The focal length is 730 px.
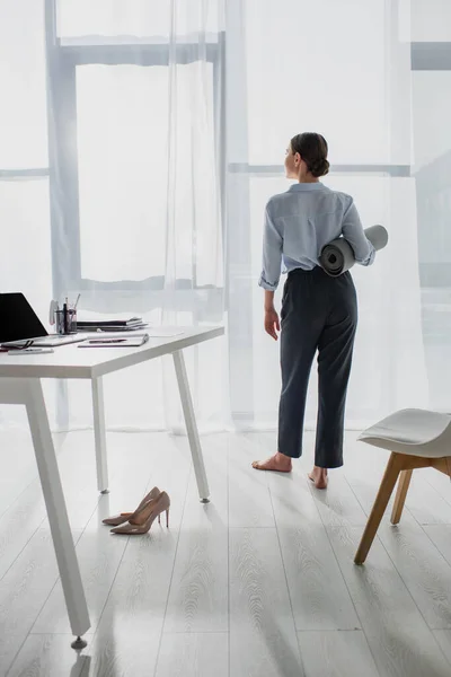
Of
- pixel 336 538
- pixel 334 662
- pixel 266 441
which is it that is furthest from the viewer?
pixel 266 441

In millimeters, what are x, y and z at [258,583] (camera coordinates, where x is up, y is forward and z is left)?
(-655, 1964, -89)

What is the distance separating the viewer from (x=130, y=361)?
5.66 ft

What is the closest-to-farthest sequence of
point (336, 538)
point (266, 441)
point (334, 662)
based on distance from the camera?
point (334, 662) → point (336, 538) → point (266, 441)

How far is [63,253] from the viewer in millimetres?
3805

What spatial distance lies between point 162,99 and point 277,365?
1469 mm

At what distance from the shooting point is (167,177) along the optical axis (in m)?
3.71

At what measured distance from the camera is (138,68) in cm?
370

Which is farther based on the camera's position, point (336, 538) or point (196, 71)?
point (196, 71)

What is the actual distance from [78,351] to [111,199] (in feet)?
6.81

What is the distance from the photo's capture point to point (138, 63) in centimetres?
369

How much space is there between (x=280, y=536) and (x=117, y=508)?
2.12 feet

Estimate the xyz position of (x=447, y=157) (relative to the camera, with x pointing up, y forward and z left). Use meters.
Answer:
(0.92, 3.73, -1.13)

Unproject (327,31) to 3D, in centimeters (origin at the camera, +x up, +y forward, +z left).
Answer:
(152, 363, -50)

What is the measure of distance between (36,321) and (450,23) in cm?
266

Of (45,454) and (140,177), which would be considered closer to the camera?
(45,454)

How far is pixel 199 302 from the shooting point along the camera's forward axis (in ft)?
12.3

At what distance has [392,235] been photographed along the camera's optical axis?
12.3 ft

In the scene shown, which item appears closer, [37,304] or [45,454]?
[45,454]

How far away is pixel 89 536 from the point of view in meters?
2.34

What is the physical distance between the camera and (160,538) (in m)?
2.30

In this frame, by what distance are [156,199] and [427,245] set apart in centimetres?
142

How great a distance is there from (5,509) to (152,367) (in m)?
1.40
